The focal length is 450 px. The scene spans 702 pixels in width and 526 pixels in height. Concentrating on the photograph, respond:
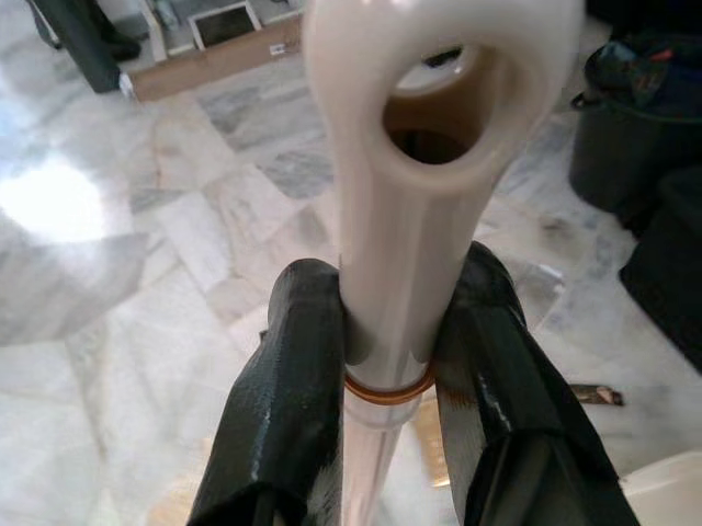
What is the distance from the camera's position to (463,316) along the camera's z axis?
0.08 meters

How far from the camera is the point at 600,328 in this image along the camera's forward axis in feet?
2.74

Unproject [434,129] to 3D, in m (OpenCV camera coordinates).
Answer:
(0.012, -0.019, 0.066)

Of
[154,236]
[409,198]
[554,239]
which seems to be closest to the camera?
[409,198]

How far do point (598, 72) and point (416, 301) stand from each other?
0.98 m

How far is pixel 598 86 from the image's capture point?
33.21 inches

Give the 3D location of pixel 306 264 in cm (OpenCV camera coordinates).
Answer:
(-1.0, 0.1, 9.6)

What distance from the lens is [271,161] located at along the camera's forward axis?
4.092ft

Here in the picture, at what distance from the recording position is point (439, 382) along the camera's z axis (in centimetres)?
9.2

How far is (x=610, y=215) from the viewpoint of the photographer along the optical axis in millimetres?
967

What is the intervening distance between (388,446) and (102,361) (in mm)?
978

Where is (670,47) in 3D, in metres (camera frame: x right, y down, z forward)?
(0.599, -0.407, 0.851)

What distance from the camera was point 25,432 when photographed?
0.87 metres

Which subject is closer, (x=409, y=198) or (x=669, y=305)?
(x=409, y=198)

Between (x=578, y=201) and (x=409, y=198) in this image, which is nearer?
(x=409, y=198)

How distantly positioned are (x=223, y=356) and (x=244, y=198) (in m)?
0.45

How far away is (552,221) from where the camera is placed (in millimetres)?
979

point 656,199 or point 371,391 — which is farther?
point 656,199

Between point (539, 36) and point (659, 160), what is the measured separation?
952 mm

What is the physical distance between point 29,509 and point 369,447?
3.102 feet

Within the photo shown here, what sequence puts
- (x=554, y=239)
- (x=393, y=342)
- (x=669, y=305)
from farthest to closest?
(x=554, y=239), (x=669, y=305), (x=393, y=342)

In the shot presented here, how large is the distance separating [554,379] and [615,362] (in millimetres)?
869

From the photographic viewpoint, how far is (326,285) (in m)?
0.08
